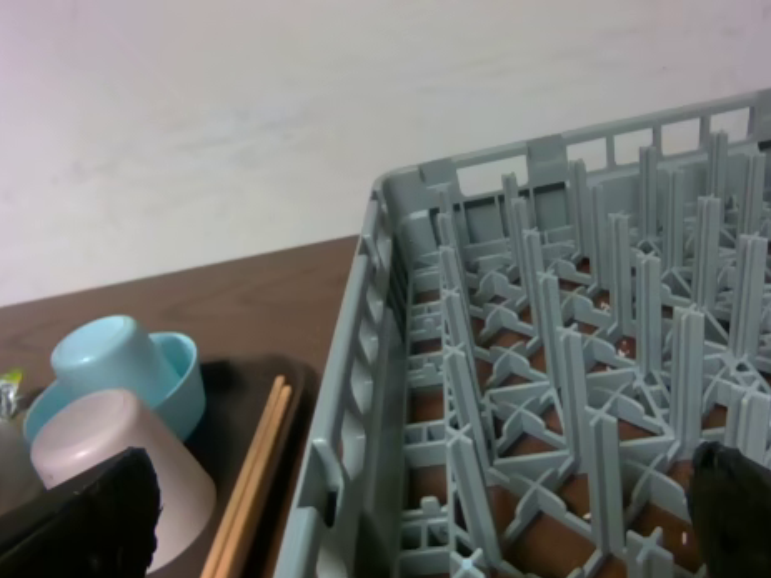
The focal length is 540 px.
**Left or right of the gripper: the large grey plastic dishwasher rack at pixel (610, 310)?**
Right.

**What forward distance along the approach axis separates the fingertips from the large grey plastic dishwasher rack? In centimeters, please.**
27.4 centimetres.

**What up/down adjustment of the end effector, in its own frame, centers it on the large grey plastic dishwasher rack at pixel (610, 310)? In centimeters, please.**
Down by 9.6 centimetres.

